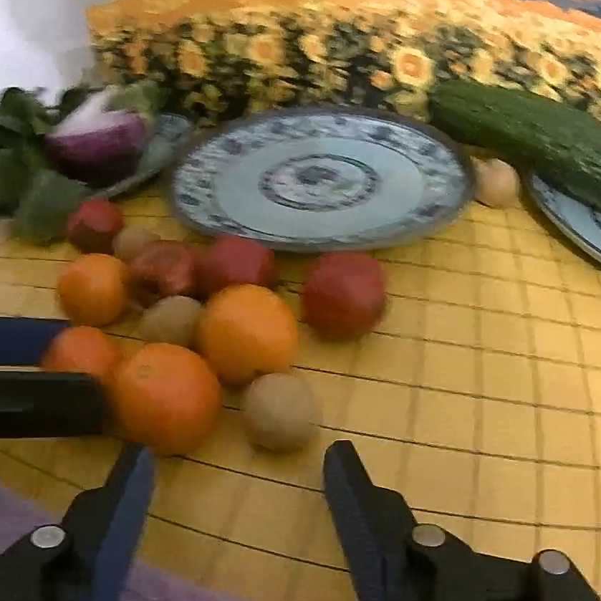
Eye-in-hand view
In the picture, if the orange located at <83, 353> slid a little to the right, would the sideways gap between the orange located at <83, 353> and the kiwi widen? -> no
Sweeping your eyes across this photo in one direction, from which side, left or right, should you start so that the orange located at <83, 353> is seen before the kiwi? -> left
